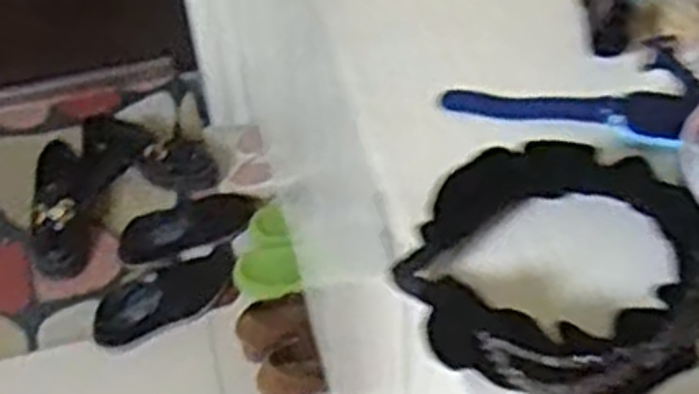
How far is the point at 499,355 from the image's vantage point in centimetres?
50.3

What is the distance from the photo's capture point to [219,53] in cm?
192.7

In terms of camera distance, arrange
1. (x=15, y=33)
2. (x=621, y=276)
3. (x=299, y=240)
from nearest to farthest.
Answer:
(x=621, y=276) → (x=299, y=240) → (x=15, y=33)

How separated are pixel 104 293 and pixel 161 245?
4.88 inches

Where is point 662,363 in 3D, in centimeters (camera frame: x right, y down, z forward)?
(14.8, 7.9, 49.3)

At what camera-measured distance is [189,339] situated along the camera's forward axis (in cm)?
168.0

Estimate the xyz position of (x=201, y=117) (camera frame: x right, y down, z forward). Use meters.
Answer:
(-0.283, -0.152, 2.040)

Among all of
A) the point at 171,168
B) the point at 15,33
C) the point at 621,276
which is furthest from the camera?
the point at 15,33

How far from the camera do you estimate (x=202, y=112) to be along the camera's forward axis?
79.96 inches

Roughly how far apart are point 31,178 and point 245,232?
1.345 feet

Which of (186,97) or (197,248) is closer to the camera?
(197,248)

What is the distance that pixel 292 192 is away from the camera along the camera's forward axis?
1736 mm

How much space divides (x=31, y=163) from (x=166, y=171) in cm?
24.5

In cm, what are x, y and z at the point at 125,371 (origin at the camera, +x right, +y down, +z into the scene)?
(-35.1, 27.4, 166.6)

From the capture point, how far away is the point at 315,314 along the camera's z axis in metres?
1.659

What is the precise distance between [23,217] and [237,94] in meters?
0.436

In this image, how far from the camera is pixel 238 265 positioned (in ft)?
5.709

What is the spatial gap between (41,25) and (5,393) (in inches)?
32.63

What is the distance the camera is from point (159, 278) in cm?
173.1

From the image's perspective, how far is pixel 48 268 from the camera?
1.813 metres

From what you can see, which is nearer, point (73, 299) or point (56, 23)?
point (73, 299)

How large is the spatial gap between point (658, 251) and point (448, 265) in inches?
4.27

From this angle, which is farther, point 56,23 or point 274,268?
point 56,23
